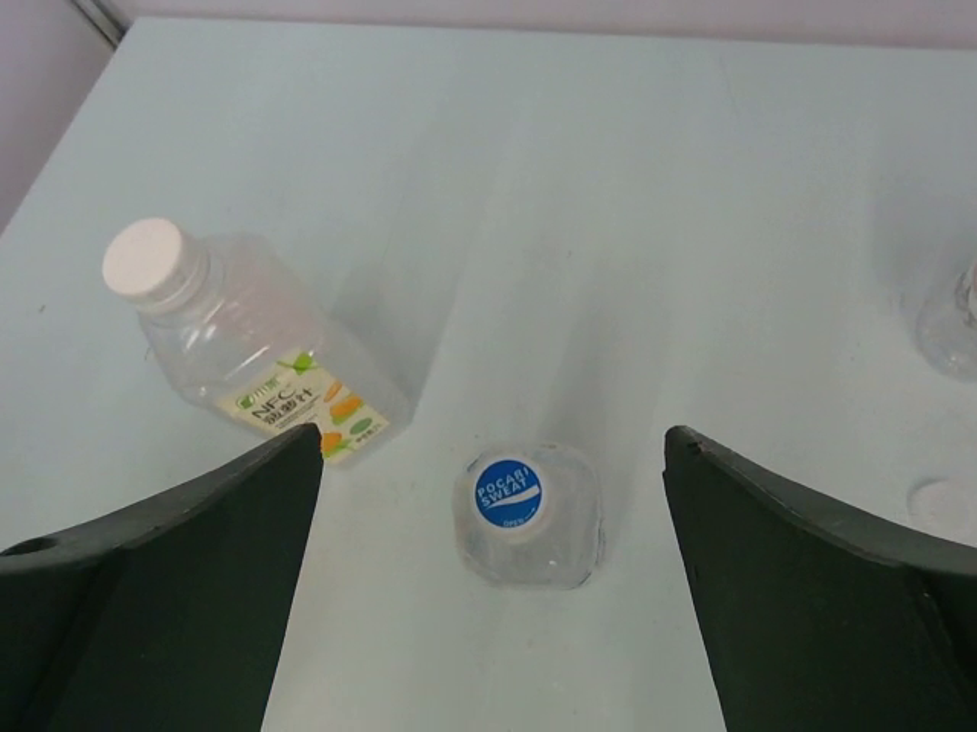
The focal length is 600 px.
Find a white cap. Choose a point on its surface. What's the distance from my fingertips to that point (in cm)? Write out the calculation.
Where the fingertips would meet: pixel (490, 437), depth ~ 14.9 cm
White cap: pixel (154, 266), depth ~ 24.9 cm
Ahead = object depth - fingertip depth = 24.9 - 14.9 = 10.0 cm
Right of the fingertips ~ -14.2 cm
Down from the fingertips ~ -6.1 cm
Distance = sqrt(ahead**2 + right**2 + down**2) = sqrt(10.0**2 + (-14.2)**2 + (-6.1)**2) = 18.4 cm
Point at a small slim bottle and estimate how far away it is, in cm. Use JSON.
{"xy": [948, 313], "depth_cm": 39.5}
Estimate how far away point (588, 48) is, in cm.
53.6
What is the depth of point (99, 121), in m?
0.640
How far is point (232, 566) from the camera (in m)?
0.100
